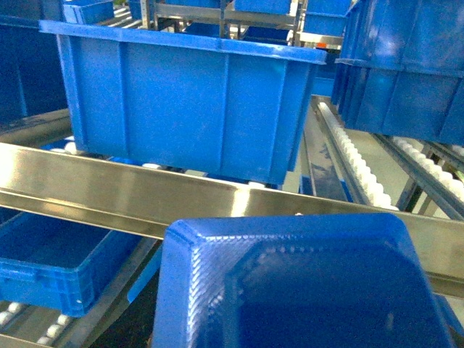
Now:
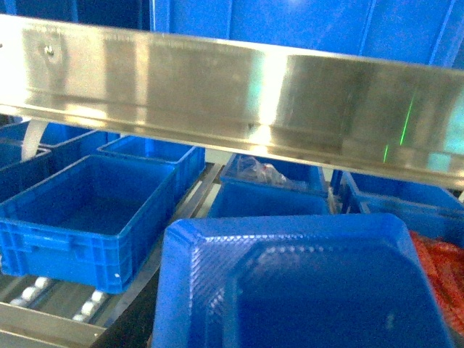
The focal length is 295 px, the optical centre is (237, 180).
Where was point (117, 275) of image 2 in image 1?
[79, 301]
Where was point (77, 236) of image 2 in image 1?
[41, 270]
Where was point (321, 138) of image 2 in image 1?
hidden
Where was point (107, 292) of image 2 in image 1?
[71, 316]
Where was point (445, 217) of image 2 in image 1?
hidden
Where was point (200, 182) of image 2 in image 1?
hidden
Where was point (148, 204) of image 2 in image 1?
[109, 237]
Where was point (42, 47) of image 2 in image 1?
out of view
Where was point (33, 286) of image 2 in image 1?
[6, 310]
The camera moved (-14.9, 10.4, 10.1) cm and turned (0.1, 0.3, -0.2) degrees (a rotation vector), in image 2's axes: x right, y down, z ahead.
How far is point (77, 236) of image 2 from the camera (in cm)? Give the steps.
Match in image 1: (41, 270)
Lens distortion: small
With the camera's turn undone = (41, 270) rotated by (-0.1, -0.3, 0.2) degrees = (38, 270)
Parallax in x = 38 − 77 = -39 px
Pixels from centre = 38 − 237 = -199 px
Depth = (focal length × move right − pixels from centre × move ahead) / parallax = (295 × (-14.9) − (-199) × 10.1) / (-39) = (-4395.5 − (-2009.9)) / (-39) = -2385.6 / (-39) = 61.2 cm
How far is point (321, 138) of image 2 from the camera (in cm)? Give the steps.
Match in image 1: hidden, so can't triangulate
Estimated depth ≈ 26.6 cm
